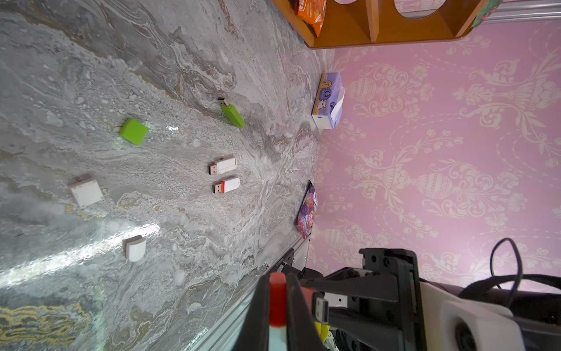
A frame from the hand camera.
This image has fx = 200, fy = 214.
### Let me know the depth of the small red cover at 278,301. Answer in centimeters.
8.1

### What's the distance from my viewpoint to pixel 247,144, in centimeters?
34.7

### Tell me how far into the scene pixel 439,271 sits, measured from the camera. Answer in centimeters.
66.7

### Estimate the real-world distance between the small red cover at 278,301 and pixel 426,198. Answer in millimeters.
773

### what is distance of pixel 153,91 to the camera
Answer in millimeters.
195

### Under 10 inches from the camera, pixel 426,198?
no

